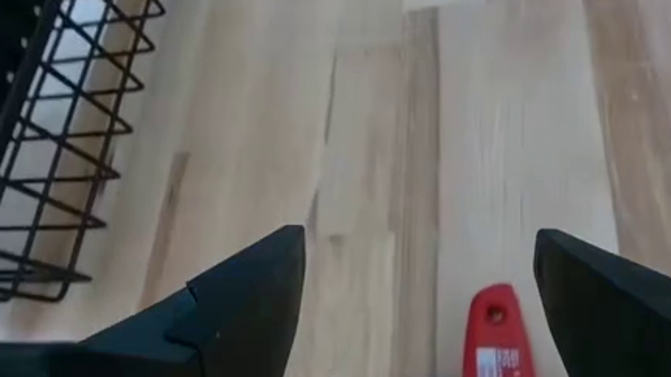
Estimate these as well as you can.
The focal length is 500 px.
| dist the surface at (337, 34) to the surface at (362, 351) (inches) | 6.5 |
| larger camera distance the surface at (86, 289) or the surface at (597, 101) | surface at (86, 289) |
| the surface at (362, 351) range from camera (inches) | 8.1 |
| foreground pick, the surface at (625, 202) vs the surface at (337, 34) | surface at (625, 202) |
| the surface at (458, 25) range from camera (inches) | 9.6 |
| measured distance the surface at (362, 36) to the surface at (458, 25) (inches) | 2.0 |
| camera range to the surface at (362, 36) (inches) | 10.4 |
